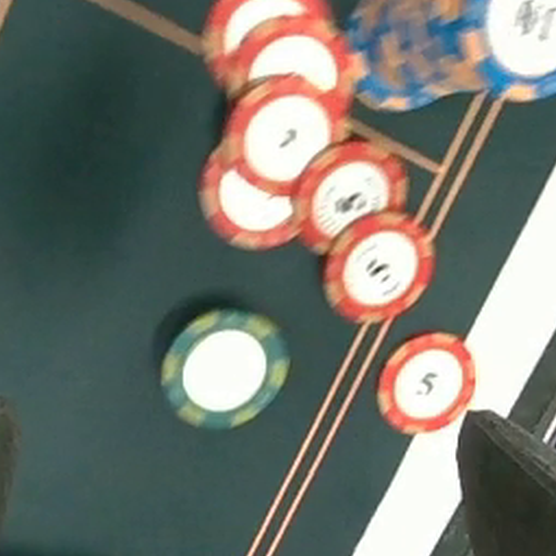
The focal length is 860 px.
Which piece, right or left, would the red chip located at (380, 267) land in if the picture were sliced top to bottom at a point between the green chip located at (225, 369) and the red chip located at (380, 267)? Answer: right
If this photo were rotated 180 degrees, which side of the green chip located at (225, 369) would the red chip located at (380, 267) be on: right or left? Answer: left
